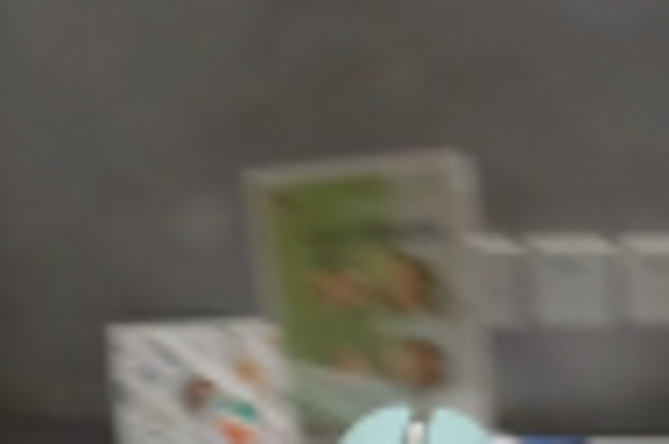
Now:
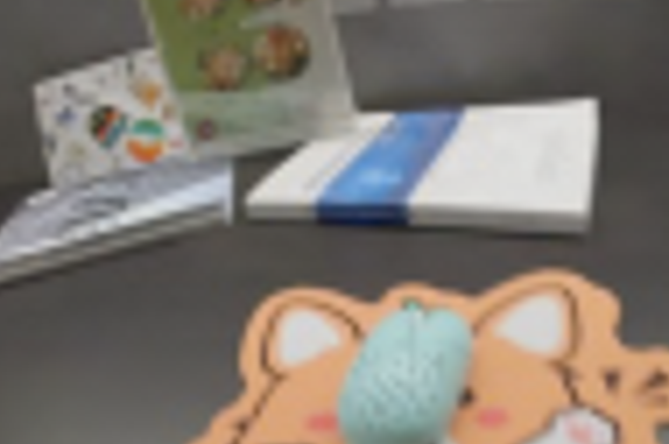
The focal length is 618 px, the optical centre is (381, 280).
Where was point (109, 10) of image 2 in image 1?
[215, 265]
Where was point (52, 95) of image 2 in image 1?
[135, 345]
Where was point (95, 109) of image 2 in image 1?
[187, 376]
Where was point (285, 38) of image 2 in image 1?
[425, 354]
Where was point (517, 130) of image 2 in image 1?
out of view
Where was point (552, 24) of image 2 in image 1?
out of view
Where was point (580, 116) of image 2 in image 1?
out of view
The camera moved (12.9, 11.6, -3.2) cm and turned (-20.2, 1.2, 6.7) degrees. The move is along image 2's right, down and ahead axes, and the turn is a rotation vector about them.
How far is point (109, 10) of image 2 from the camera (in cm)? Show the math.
Match in image 1: (215, 265)
Lens distortion: too large to triangulate
Estimated depth: about 69.0 cm
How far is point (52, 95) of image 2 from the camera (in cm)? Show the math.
Match in image 1: (135, 345)
Lens distortion: too large to triangulate
Estimated depth: about 70.7 cm
